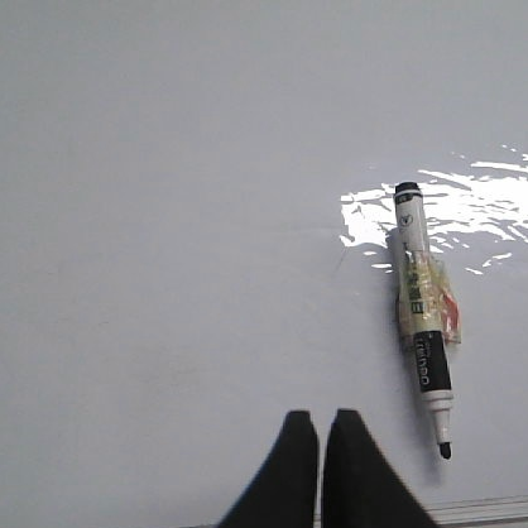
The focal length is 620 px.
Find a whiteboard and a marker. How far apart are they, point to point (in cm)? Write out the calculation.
Whiteboard: at (157, 180), depth ≈ 35.7 cm
Marker: at (420, 293), depth ≈ 30.5 cm
Gap in the image plane ≈ 15.6 cm
Depth gap = 35.7 - 30.5 = 5.2 cm
Straight-line distance = sqrt(gap in the image plane^2 + depth gap^2) = sqrt(15.6^2 + 5.2^2) = 16.4 cm
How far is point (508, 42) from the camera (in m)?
0.390
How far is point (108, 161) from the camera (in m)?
0.362
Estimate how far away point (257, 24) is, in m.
0.399
